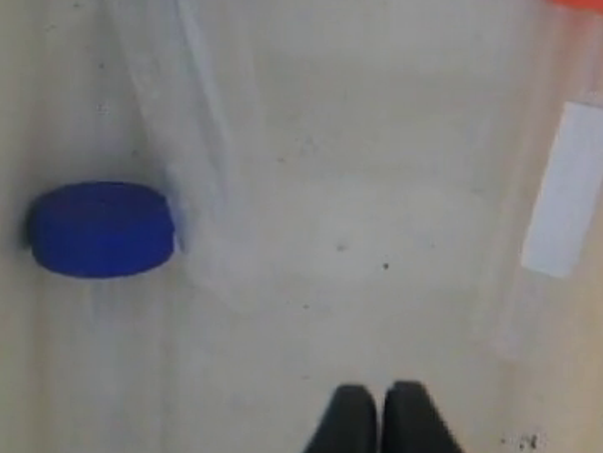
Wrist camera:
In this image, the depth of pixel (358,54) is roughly 0.214 m.
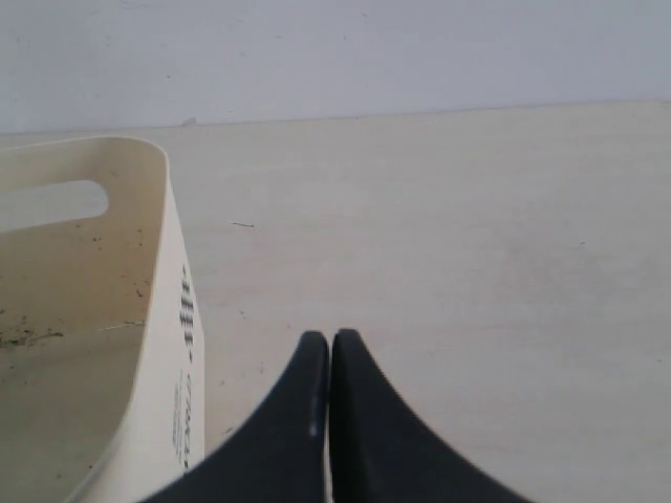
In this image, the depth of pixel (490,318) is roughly 0.363 m.
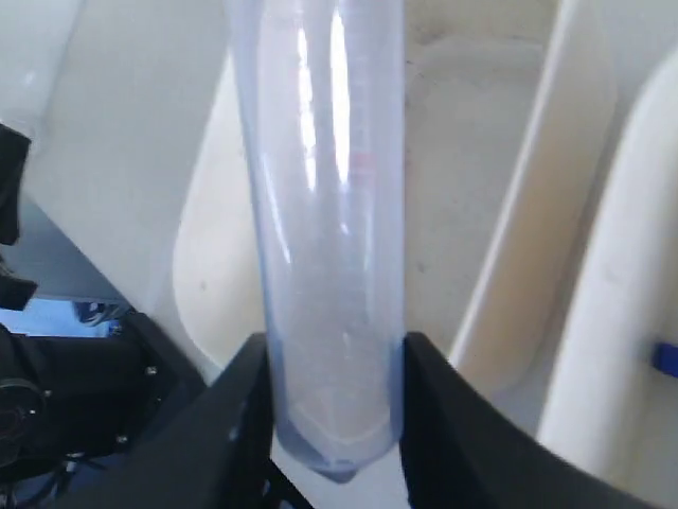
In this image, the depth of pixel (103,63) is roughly 0.691 m.
